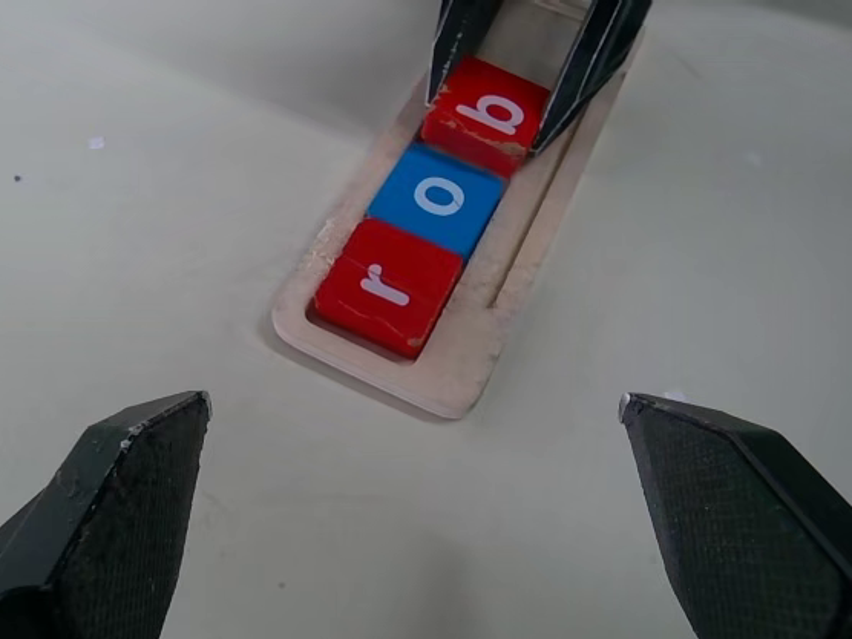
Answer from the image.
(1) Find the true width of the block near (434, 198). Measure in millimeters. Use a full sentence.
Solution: Edge to edge, the block near (434, 198) spans 31 mm.
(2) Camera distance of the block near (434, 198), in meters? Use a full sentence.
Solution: The block near (434, 198) lies at roughly 0.173 m from the camera.
